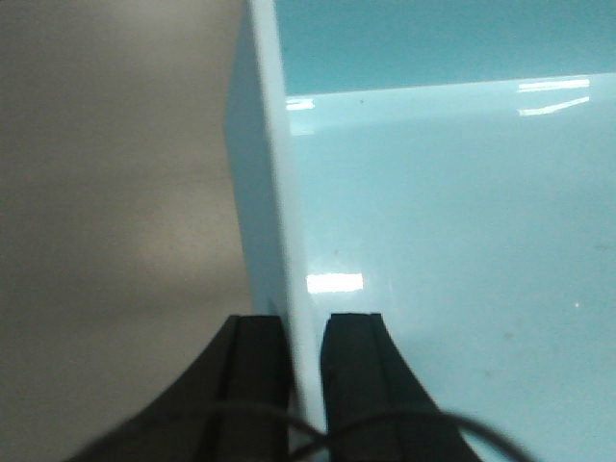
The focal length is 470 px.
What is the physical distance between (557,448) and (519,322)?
51 millimetres

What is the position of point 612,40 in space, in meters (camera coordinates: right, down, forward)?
(0.126, -0.067, 0.190)

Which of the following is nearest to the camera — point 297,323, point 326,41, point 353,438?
point 353,438

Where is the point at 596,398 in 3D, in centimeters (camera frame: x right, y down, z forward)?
(12.4, 7.8, 19.8)

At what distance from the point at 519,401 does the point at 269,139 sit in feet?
0.535

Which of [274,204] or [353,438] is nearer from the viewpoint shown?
[353,438]

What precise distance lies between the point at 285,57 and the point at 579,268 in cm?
15.5

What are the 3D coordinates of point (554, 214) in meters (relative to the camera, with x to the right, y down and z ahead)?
(0.114, 0.002, 0.211)

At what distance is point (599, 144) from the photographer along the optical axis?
220 mm

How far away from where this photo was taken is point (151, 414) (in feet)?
0.236

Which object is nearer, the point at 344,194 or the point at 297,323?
the point at 297,323

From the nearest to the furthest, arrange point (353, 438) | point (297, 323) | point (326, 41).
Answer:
point (353, 438), point (297, 323), point (326, 41)

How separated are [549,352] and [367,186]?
10.2 cm

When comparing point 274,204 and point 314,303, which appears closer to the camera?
point 274,204

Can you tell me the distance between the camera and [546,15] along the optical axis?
7.67 inches

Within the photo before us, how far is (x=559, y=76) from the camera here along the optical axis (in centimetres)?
22.4

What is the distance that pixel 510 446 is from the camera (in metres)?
0.204

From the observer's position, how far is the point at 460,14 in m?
0.185

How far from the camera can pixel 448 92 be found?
21.7 centimetres

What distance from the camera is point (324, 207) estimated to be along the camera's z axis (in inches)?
8.05

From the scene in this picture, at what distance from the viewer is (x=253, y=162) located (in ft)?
0.497

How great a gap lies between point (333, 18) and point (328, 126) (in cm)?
5.5

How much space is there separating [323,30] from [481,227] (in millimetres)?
106
